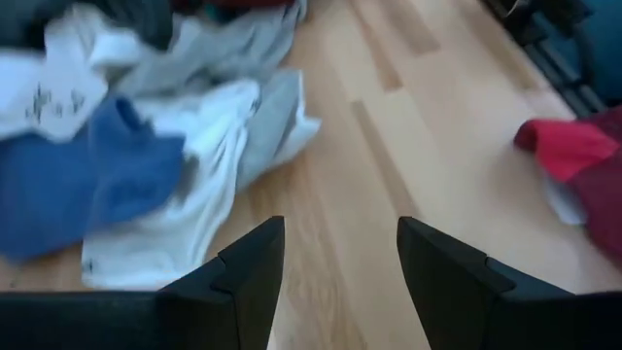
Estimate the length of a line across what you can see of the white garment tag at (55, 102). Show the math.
Real span ≈ 5.1 cm
Edges: (36, 130), (81, 66)
Span in pixels = √((81 − 36)² + (130 − 66)²) = 78 px
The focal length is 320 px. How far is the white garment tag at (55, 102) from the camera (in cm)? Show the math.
Depth = focal length × real span ÷ span in pixels = 320 × 5.1 ÷ 78 = 20.9 cm
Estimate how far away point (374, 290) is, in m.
0.180
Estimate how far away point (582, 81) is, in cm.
22.4
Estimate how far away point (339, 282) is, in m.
0.184
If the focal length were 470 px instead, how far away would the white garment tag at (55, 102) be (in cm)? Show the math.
Depth = focal length × real span ÷ span in pixels = 470 × 5.1 ÷ 78 = 30.7 cm
